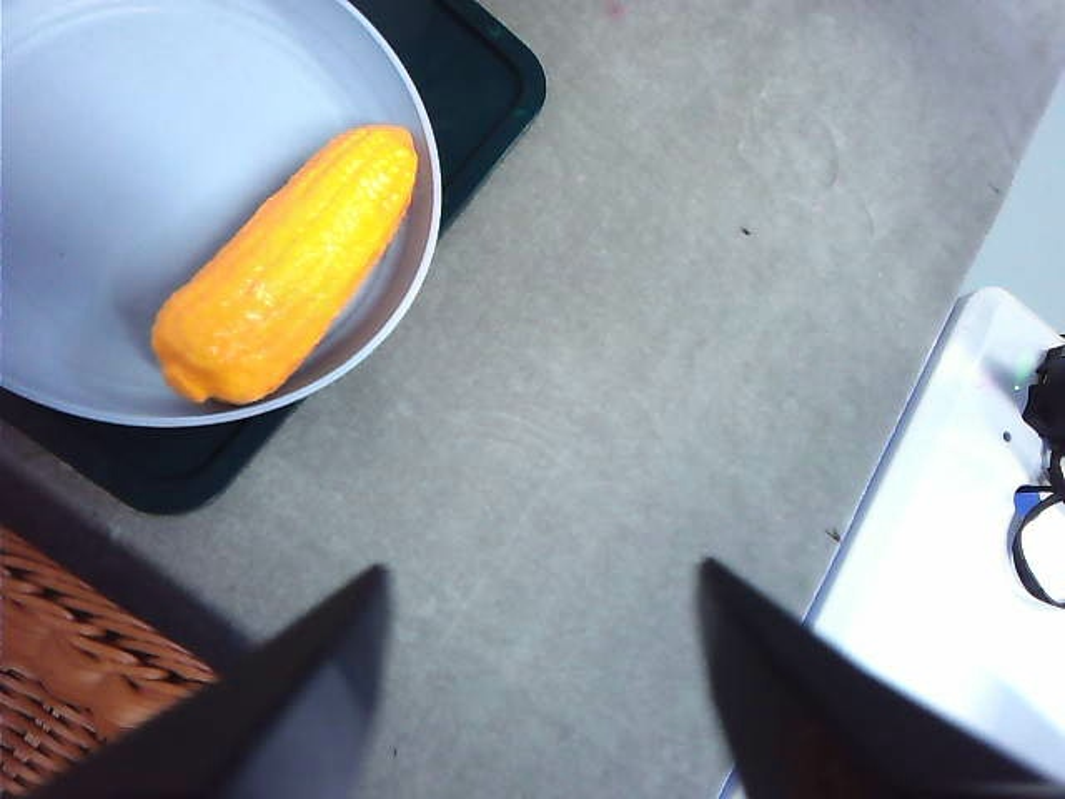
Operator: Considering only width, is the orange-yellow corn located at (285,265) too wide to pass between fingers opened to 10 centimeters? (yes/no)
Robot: no
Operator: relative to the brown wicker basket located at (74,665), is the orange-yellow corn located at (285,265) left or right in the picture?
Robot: right
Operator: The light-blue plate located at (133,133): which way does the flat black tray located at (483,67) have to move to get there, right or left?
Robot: left
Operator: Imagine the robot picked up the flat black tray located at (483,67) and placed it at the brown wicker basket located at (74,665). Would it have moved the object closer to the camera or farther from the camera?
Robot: closer
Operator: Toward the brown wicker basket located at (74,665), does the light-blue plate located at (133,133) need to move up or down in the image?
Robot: down
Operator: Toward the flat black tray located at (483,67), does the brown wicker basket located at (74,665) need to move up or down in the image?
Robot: up
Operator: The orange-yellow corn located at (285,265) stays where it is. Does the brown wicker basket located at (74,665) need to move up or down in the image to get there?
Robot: up
